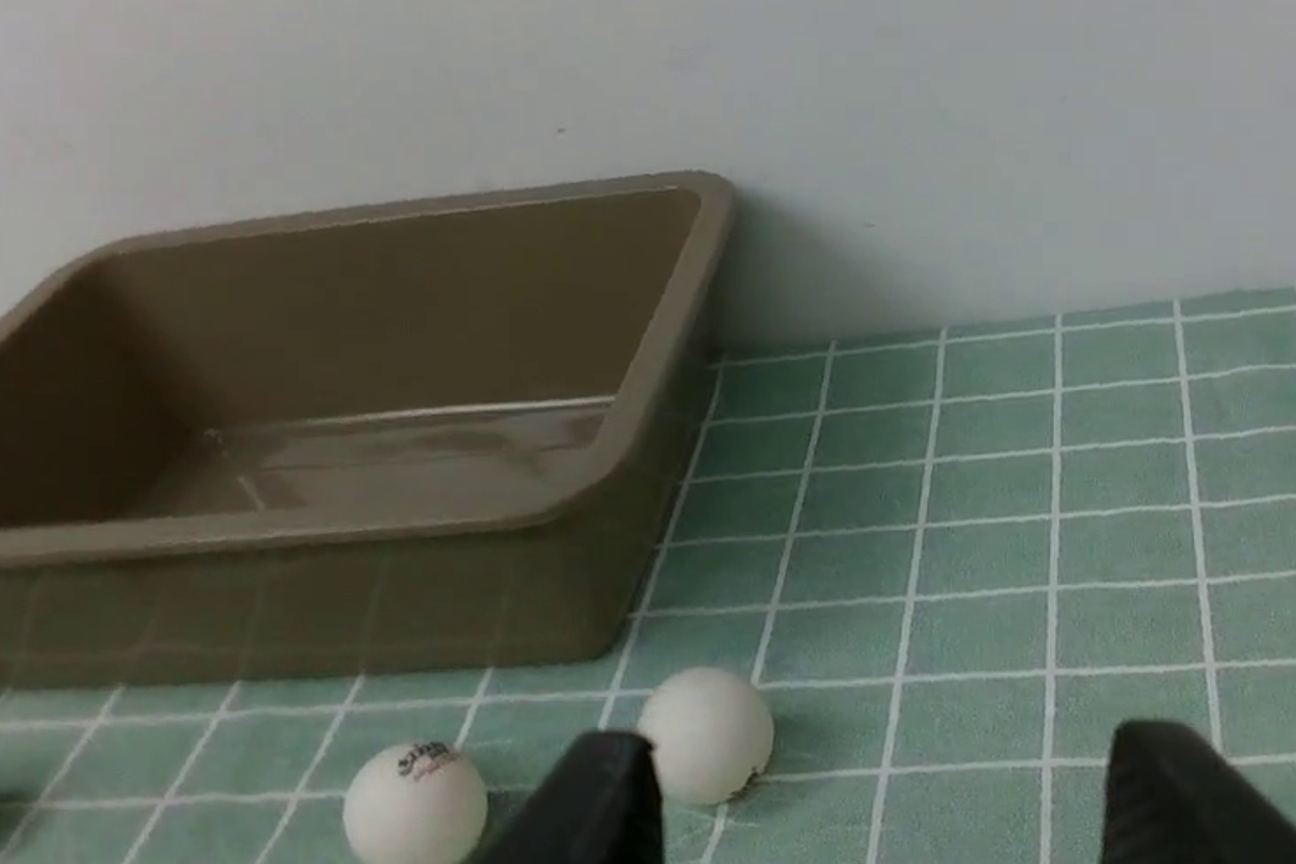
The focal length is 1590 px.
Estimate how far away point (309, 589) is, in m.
0.524
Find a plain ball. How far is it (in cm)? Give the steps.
Pixel: (708, 726)
Opposite edges: (683, 670), (733, 796)
Size in pixels = √((733 - 683)² + (796 - 670)²) = 136 px
Real size ≈ 3.9 cm
Depth = focal length × real size / size in pixels = 1590 × 3.9 / 136 = 45.6 cm
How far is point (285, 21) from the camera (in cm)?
63.5
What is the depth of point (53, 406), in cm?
65.7
